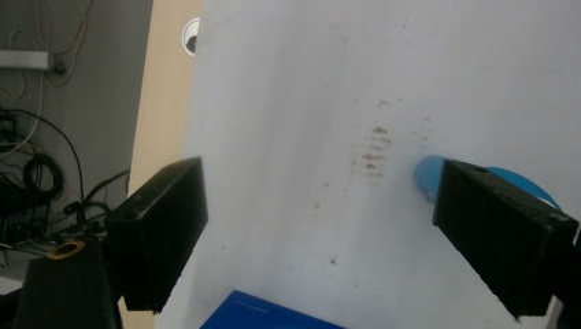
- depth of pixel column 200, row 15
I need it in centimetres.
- 40.1 centimetres.
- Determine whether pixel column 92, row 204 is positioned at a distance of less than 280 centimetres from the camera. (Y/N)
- Y.
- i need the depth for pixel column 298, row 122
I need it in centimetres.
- 38.6 centimetres.
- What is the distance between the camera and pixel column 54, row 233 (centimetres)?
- 148.4 centimetres.
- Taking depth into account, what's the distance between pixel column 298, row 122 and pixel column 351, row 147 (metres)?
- 0.075 metres.
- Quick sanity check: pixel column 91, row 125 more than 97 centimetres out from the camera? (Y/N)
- Y.
